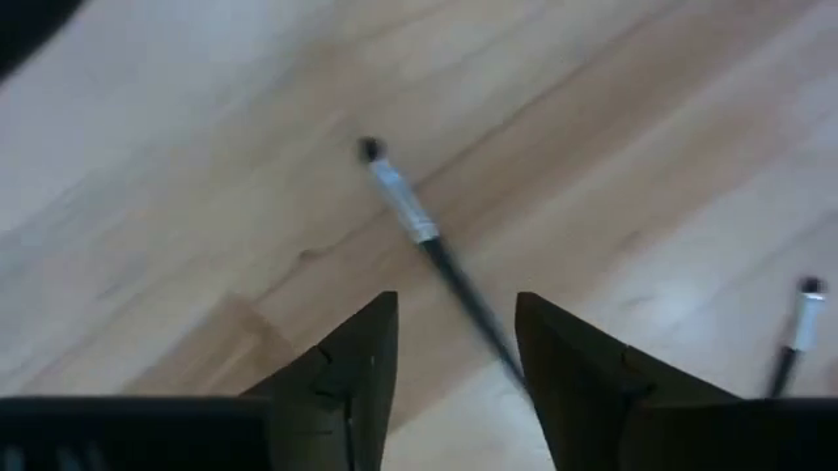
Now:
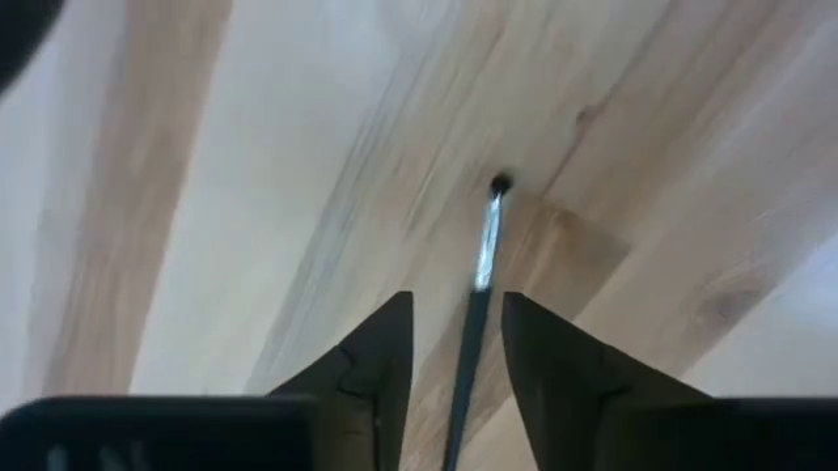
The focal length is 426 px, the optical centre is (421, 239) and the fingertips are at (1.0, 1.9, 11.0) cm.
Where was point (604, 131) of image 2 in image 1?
[326, 268]
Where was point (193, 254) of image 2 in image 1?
out of view
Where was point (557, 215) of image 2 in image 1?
[260, 325]
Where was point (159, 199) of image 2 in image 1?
out of view
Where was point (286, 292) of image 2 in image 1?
out of view
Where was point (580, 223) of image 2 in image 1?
[277, 337]
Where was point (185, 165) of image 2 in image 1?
out of view
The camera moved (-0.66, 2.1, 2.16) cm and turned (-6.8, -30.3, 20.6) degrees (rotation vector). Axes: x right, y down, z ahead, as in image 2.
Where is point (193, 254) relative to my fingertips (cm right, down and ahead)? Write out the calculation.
Same point in image 1: out of view, so can't triangulate
Estimated depth ≈ 14.1 cm
Right of the camera = (x − centre x) × depth / focal length = (193 − 421) × 14.1 / 426 = -7.5 cm
Down from the camera = (y − centre y) × depth / focal length = (254 − 239) × 14.1 / 426 = 0.5 cm
Offset = (right, down, depth) − fingertips = (-7.5, 0.5, 14.1) − (1.0, 1.9, 11.0) = (-8.5, -1.4, 3.1) cm
Would closing now pinch that exact spot? no
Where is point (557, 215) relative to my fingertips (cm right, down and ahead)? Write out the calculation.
Same point in image 1: (260, 325)
Lens distortion: small
Corrected for the turn = (260, 325) rotated by (6.8, 30.3, -20.6) degrees = (519, 280)
Parallax in y = 280 − 215 = 65 px
Pixels from centre = 280 − 239 = 41 px
Depth = (focal length × move down − pixels from centre × move ahead) / parallax = (426 × 2.1 − 41 × 2.16) / 65 = (894.6 − 88.56) / 65 = 806.04 / 65 = 12.4 cm
Right of the camera = (x − centre x) × depth / focal length = (557 − 421) × 12.4 / 426 = 4.0 cm
Down from the camera = (y − centre y) × depth / focal length = (215 − 239) × 12.4 / 426 = -0.7 cm
Offset = (right, down, depth) − fingertips = (4.0, -0.7, 12.4) − (1.0, 1.9, 11.0) = (3.0, -2.6, 1.4) cm
Would closing now pinch that exact spot? no
